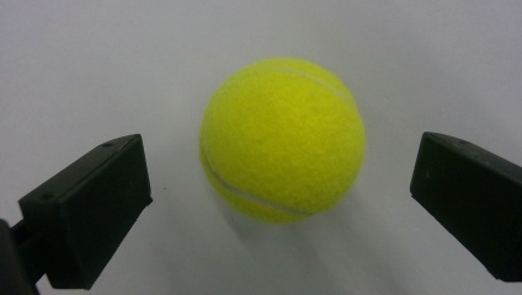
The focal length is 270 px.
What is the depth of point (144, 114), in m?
0.153
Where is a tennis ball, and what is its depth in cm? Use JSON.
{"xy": [282, 140], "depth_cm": 8.3}
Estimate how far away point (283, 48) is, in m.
0.158
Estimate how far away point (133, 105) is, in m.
0.154
